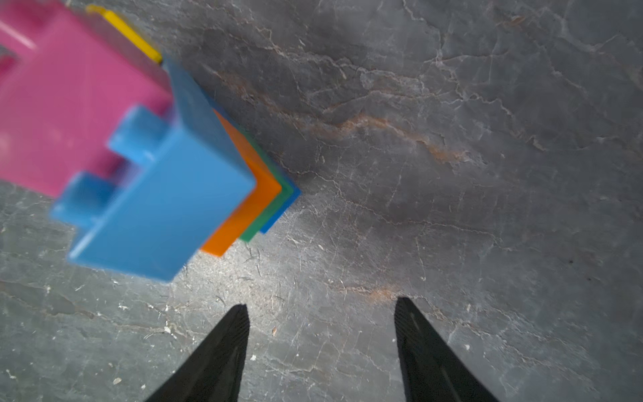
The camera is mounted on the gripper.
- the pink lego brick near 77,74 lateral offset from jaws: 0.057 m to the left
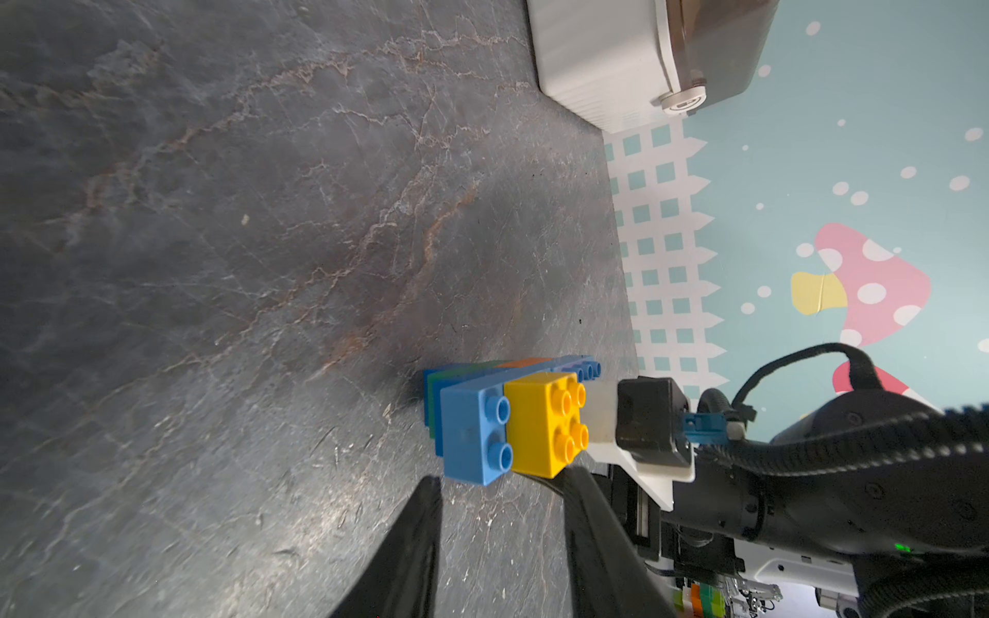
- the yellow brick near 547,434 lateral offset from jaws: 0.018 m to the right
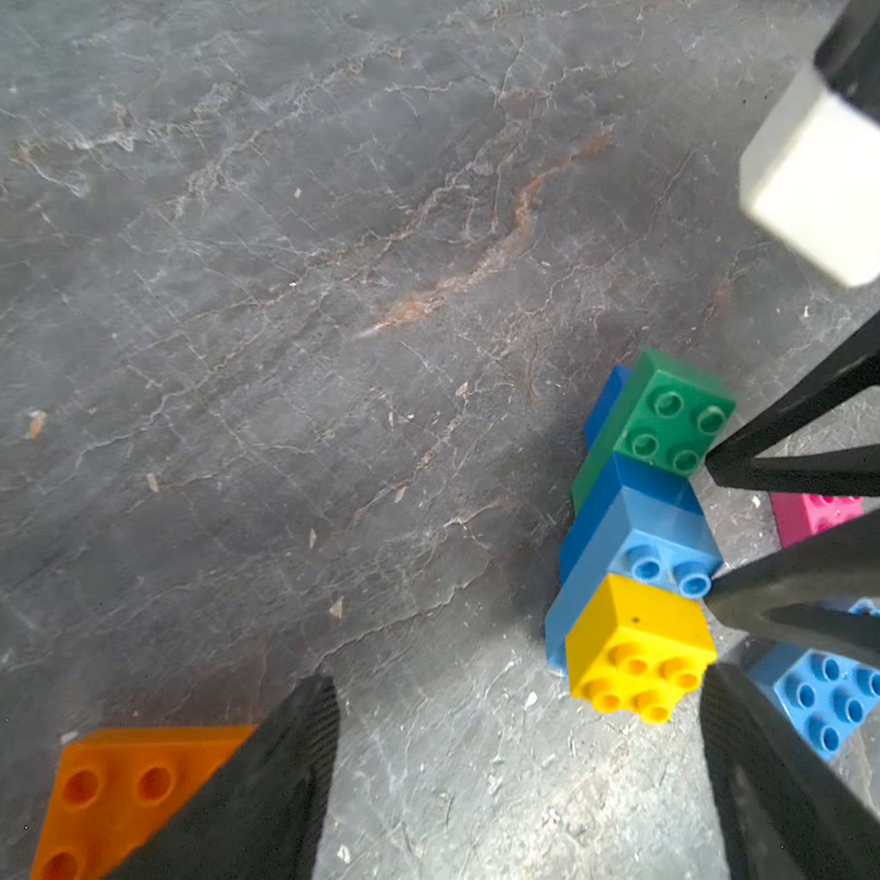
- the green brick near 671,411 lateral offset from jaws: 0.053 m to the right
